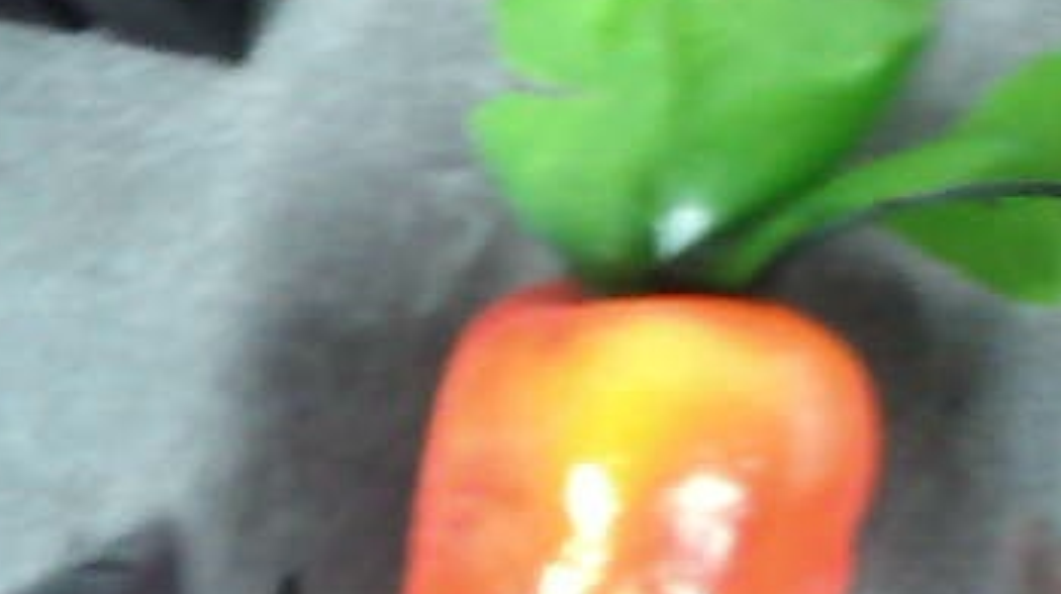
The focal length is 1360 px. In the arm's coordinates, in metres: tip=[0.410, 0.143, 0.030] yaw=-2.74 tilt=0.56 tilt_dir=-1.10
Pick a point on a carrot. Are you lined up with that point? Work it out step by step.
Carrot: pixel (653, 453)
Spot straight below the gripper: (605, 553)
Offset right in the picture ≈ 0.005 m
Offset up in the picture ≈ 0.009 m
Picture right, in the arm's axes = (cos(yaw), sin(yaw)) = (cos(-2.74), sin(-2.74)) = (-0.920, -0.391)
Picture up, in the arm's axes = (-sin(yaw), cos(yaw)) = (0.391, -0.920)
Move = offset right × picture right + offset up × picture up = 0.005 × (-0.920, -0.391) + 0.009 × (0.391, -0.920) = (-0.001, -0.010) m
New position = tip + move = (0.410, 0.143) + (-0.001, -0.010) = (0.409, 0.133) m
Length of the move = √((-0.001)² + (-0.010)²) = 0.010 m
Lined up (within 0.02 m)? 0.010 < 0.02, so yes
